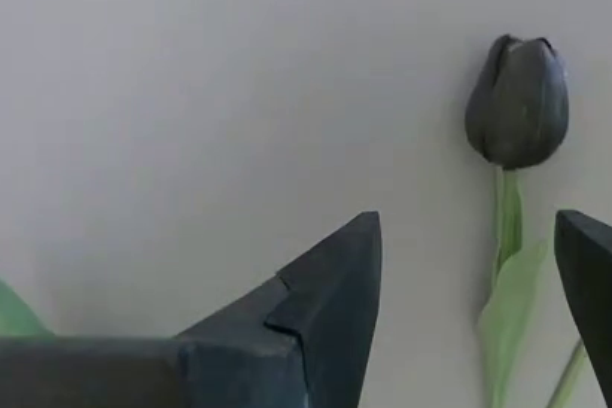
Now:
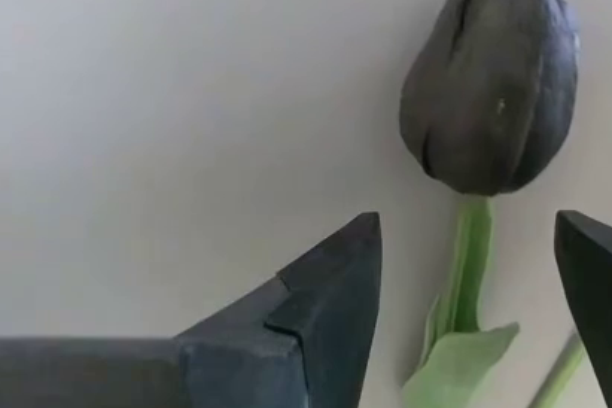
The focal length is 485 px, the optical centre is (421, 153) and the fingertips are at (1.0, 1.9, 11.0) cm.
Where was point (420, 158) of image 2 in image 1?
[478, 147]
